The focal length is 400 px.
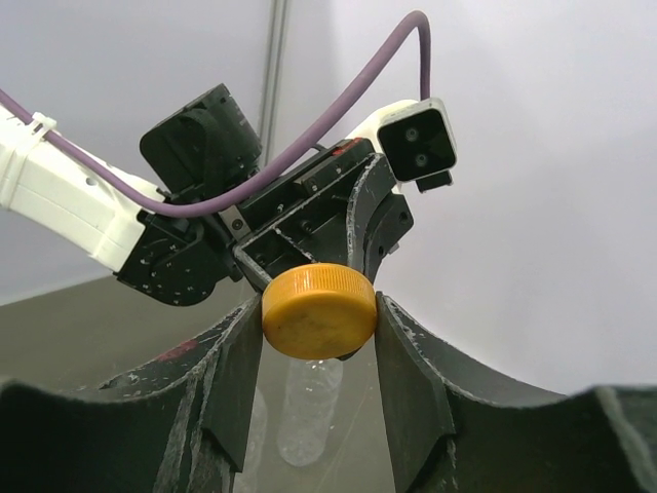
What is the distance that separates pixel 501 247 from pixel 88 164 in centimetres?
62.8

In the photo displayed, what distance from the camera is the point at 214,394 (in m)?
0.078

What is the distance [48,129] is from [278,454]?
448mm

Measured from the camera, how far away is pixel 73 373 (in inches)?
22.48

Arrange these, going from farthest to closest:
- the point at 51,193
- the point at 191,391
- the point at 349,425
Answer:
the point at 349,425 → the point at 51,193 → the point at 191,391

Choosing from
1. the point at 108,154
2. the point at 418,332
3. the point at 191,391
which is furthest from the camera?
the point at 108,154

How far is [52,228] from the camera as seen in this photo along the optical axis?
278mm

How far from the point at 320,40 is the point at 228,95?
0.683 meters

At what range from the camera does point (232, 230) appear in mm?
213

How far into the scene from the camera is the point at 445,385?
0.073m

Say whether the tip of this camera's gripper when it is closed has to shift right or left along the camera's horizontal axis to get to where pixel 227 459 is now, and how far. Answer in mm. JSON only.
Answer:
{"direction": "left", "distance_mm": 19}

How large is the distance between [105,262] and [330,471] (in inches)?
15.56

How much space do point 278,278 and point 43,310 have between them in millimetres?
715

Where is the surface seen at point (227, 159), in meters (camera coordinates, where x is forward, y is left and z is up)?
(0.260, 0.065, 0.058)

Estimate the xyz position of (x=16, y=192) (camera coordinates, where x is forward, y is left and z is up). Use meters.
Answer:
(0.267, 0.209, 0.039)

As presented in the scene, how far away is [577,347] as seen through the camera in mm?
644

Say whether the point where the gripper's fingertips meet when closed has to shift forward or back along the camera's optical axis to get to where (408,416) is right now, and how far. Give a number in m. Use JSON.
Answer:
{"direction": "back", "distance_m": 0.063}

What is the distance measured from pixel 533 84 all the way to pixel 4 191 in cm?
66.5

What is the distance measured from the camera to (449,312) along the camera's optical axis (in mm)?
789

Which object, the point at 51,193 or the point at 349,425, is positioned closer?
the point at 51,193

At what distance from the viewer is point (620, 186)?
0.562m

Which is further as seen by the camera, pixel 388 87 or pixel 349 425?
pixel 388 87

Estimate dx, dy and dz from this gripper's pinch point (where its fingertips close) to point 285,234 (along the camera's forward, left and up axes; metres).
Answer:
(0.060, 0.018, 0.028)

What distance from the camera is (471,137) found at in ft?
2.252

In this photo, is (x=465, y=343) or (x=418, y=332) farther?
(x=465, y=343)

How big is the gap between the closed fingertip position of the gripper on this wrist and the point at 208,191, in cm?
15.3

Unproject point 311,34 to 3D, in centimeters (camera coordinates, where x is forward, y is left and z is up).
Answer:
(86.5, 3.6, 46.6)
